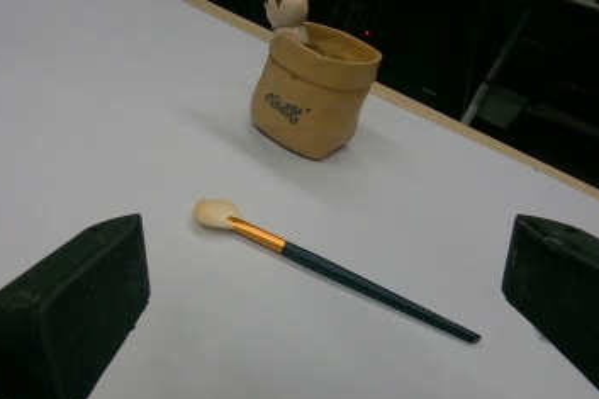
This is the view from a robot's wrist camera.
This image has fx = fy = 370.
what is distance of the makeup brush to the camera
[A] 12.3 cm
[B] 20.2 cm
Answer: B
Would you mind estimating how wide the tan pot is?
[A] 12.9 cm
[B] 4.2 cm
[C] 22.7 cm
[D] 7.4 cm
Answer: D
Could you estimate how far the tan pot is from the camera?
[A] 48.1 cm
[B] 23.9 cm
Answer: B
